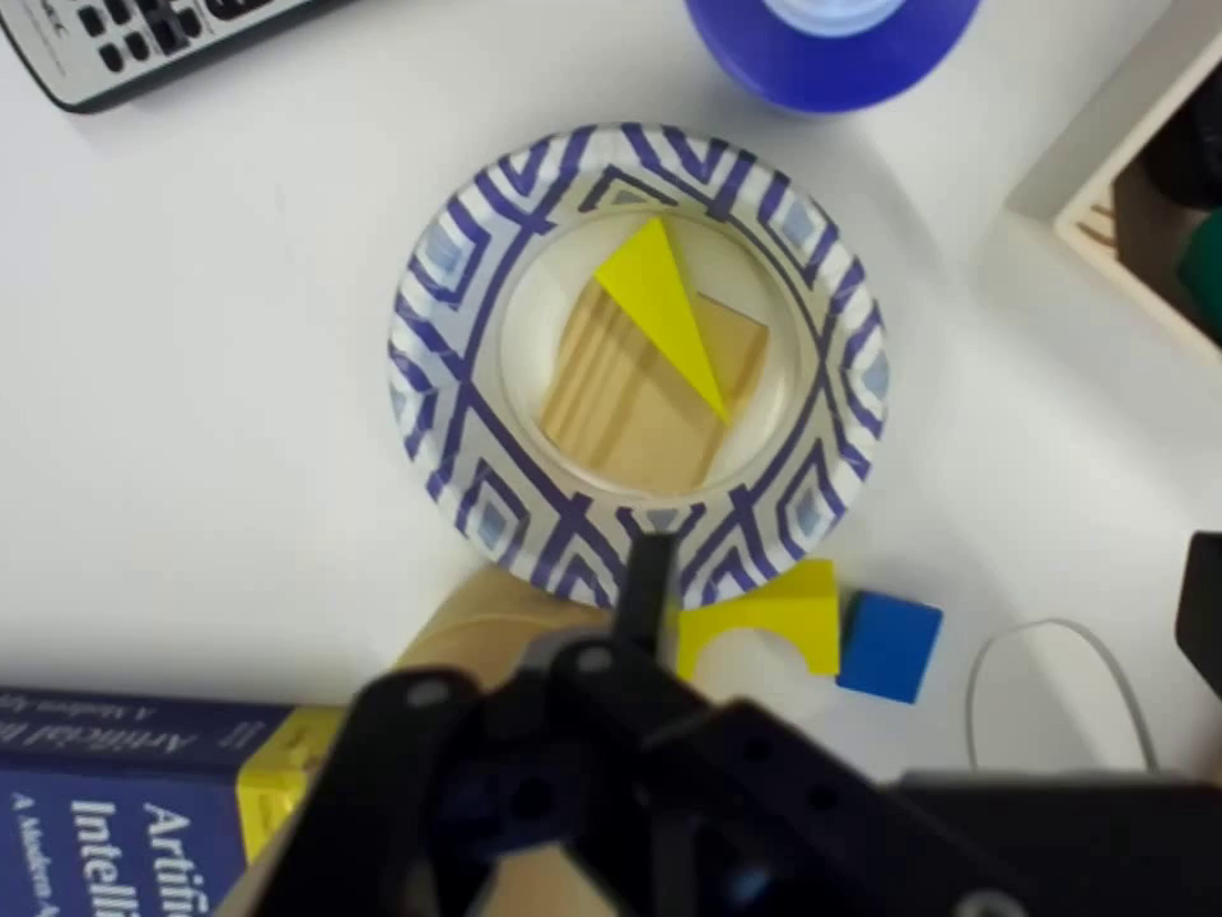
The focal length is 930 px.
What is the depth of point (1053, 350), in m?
0.31
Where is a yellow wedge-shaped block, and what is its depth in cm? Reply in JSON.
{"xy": [644, 282], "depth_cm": 29.5}
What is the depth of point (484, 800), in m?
0.11
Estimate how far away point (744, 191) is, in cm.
25.9
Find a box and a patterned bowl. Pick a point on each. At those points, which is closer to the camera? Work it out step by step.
Box: at (1091, 201), depth ≈ 23.1 cm
Patterned bowl: at (554, 524), depth ≈ 30.6 cm
Comparison: 23.1 < 30.6
Answer: box
